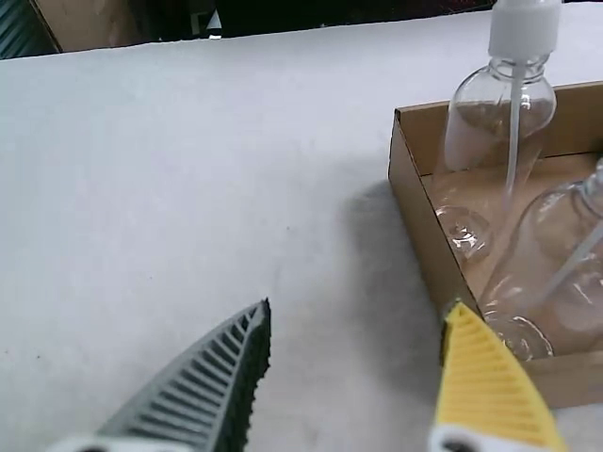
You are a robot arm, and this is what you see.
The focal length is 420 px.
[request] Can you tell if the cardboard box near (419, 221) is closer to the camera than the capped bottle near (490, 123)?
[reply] no
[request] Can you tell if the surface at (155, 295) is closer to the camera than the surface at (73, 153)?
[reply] yes
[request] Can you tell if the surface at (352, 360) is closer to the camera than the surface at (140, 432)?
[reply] no
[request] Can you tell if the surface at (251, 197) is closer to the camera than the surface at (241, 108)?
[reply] yes
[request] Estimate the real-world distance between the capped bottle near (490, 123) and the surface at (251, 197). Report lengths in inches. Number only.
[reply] 6.7
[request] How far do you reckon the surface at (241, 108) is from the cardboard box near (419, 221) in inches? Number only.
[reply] 8.1
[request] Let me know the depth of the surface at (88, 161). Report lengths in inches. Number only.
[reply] 13.6
